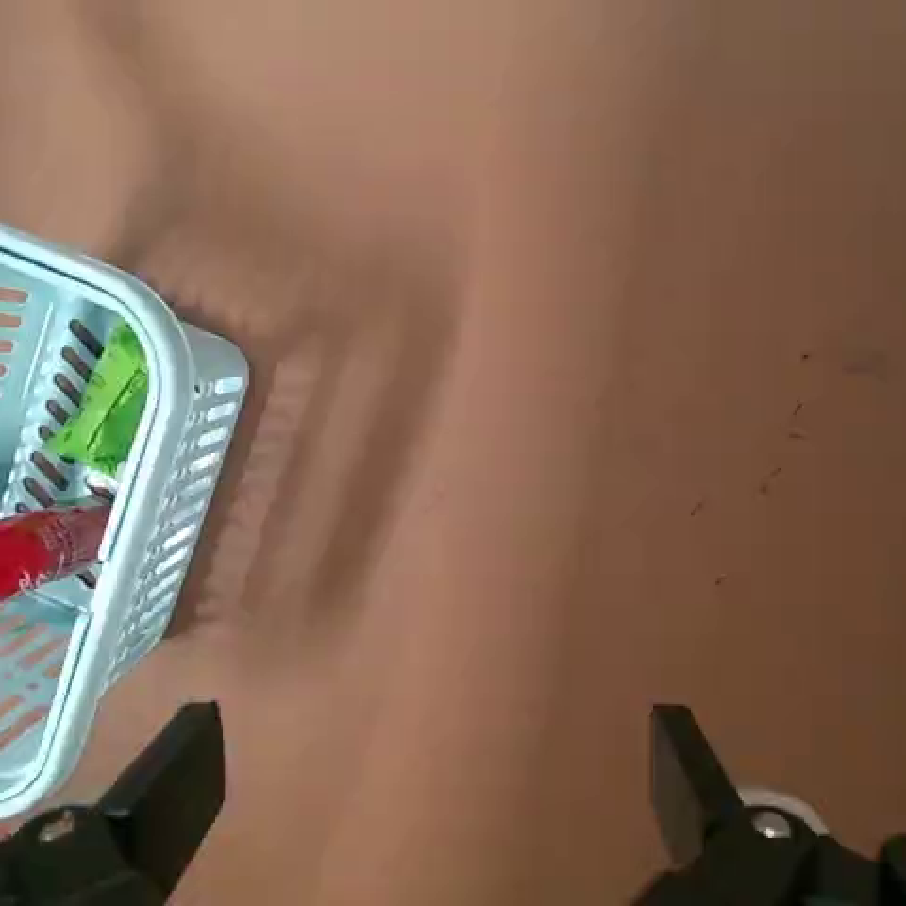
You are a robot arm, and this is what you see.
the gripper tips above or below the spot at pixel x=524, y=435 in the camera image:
below
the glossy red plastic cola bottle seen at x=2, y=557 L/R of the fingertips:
left
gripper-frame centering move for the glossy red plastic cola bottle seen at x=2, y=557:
28.7 cm to the left; 4.1 cm down
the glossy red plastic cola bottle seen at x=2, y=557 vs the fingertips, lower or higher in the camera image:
higher
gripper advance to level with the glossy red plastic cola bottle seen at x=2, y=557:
28.6 cm
